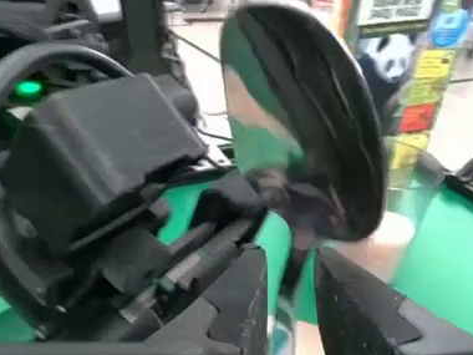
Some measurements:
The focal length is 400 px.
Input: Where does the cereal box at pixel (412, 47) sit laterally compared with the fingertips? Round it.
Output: Estimate: 6 inches to the right.
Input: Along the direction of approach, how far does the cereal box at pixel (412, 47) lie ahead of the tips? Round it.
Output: Roughly 14 inches.
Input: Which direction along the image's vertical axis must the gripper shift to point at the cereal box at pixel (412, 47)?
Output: The answer is up.
